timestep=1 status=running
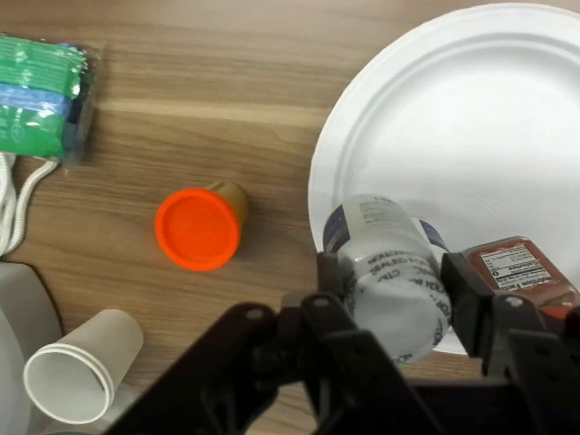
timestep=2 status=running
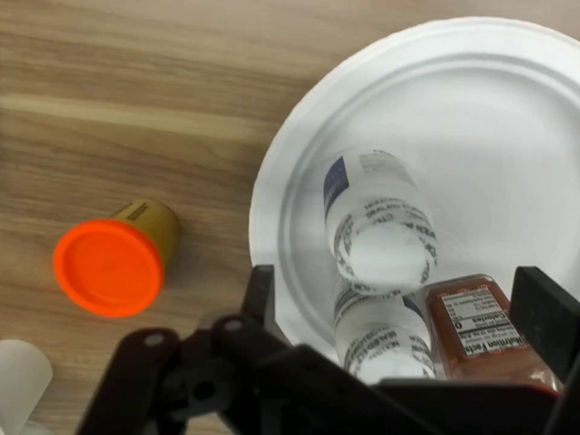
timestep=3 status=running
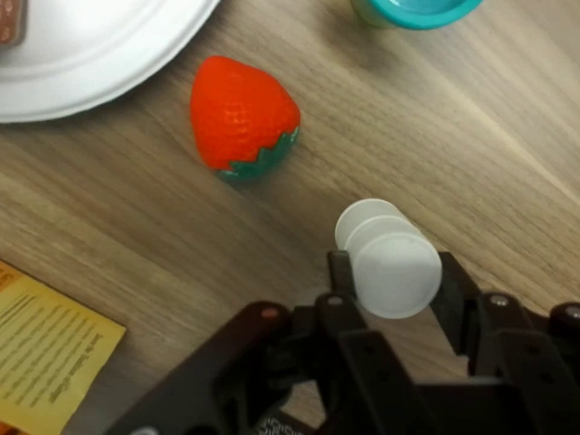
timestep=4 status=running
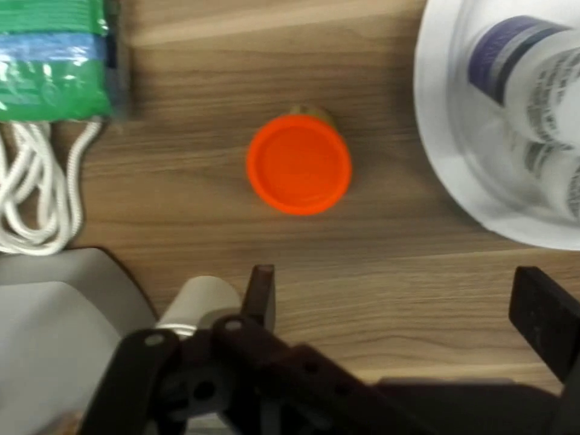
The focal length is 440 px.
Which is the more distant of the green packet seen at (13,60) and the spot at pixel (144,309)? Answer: Farther: the spot at pixel (144,309)
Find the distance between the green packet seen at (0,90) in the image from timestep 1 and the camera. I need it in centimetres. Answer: The green packet seen at (0,90) in the image from timestep 1 sits about 27.8 centimetres away.
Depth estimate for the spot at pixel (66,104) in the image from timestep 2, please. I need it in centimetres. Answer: 24.1 centimetres or so.
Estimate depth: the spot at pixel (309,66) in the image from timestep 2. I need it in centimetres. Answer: Close to 22.4 centimetres.
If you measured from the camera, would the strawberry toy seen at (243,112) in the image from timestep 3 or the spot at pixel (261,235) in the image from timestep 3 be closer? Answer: Going with the strawberry toy seen at (243,112) in the image from timestep 3.
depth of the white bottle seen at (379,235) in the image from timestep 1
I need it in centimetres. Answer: Around 17.0 centimetres.
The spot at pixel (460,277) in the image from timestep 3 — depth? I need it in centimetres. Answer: Approximately 14.1 centimetres.
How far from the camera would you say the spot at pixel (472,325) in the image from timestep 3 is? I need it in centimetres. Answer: Around 12.7 centimetres.
